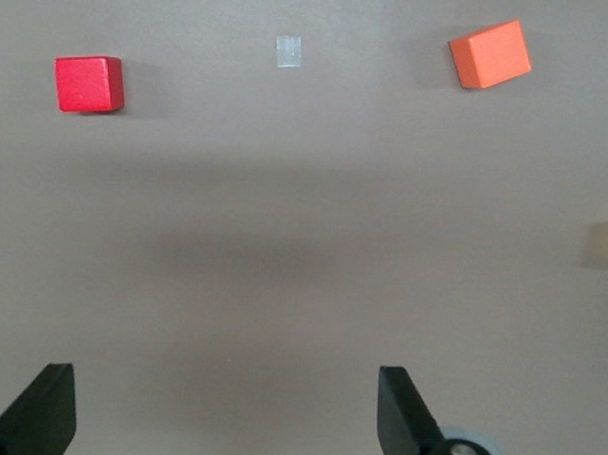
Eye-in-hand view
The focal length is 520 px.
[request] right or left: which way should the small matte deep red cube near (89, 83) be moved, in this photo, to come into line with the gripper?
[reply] right
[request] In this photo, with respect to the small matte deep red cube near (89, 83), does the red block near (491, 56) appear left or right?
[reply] right
